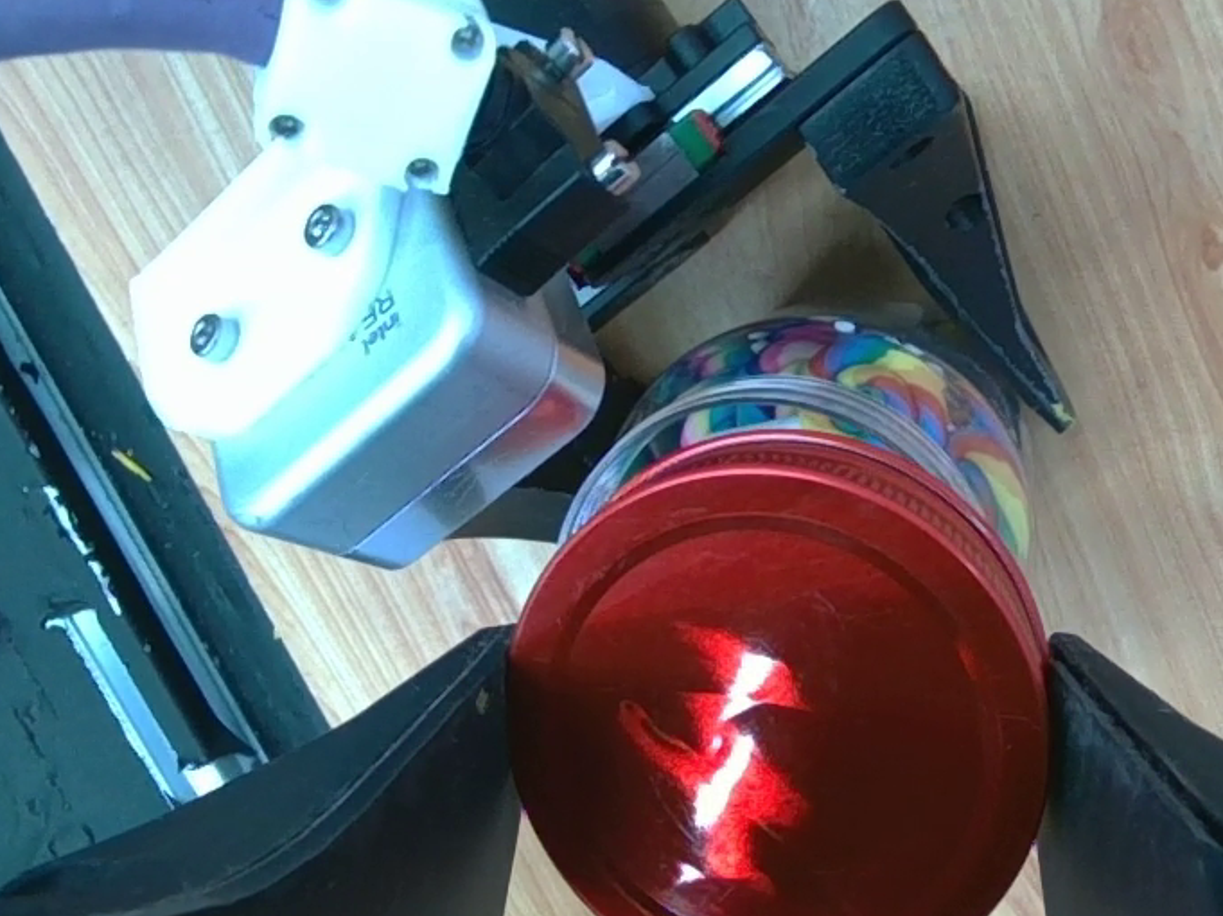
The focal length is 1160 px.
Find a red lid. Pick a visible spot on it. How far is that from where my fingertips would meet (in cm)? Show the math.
Where the fingertips would meet: at (765, 659), depth ≈ 14.9 cm
Red lid: at (780, 643), depth ≈ 12.3 cm
Ahead = object depth - fingertip depth = 12.3 - 14.9 = -2.6 cm
Right of the fingertips ≈ 0.2 cm
Down from the fingertips ≈ -0.5 cm
Distance = √(ahead² + right² + down²) = √((-2.6)² + 0.2² + (-0.5)²) = 2.7 cm
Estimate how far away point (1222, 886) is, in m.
0.078
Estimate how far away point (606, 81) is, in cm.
18.3
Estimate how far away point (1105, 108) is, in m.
0.255
